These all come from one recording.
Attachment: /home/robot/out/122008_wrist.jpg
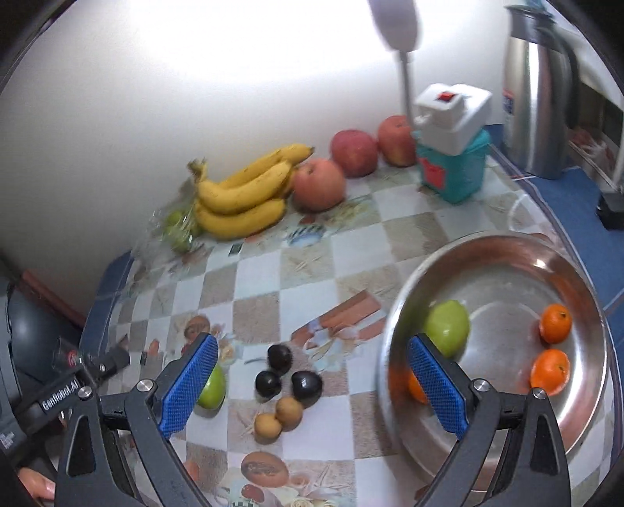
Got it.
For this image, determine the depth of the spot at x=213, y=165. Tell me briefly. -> I'd say 40.8 centimetres.
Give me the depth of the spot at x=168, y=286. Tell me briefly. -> It's 36.9 centimetres away.
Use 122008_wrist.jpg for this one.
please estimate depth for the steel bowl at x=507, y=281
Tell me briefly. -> Somewhere near 17.8 centimetres.
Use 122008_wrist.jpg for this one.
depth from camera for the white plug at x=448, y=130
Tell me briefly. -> Roughly 16.5 centimetres from the viewpoint.
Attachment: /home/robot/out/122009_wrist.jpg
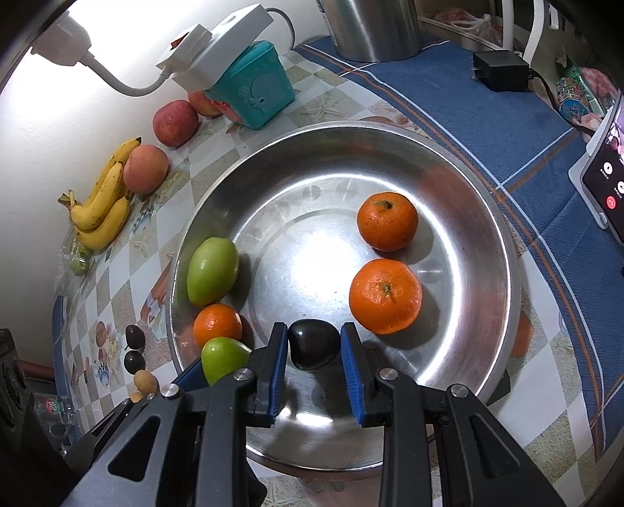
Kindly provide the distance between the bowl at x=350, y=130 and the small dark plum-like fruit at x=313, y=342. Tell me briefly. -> That's roughly 14.3 centimetres.
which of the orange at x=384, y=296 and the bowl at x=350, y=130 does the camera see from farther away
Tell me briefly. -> The bowl, I'd say.
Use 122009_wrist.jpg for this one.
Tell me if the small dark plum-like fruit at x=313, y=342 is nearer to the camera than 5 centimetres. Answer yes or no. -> no
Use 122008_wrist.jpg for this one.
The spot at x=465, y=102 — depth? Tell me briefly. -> The spot at x=465, y=102 sits about 15.1 centimetres away.
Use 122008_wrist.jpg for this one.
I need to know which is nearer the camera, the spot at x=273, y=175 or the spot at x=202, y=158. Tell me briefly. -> The spot at x=273, y=175 is closest.
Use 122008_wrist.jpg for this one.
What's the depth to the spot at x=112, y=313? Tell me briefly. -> Its depth is about 40.9 centimetres.
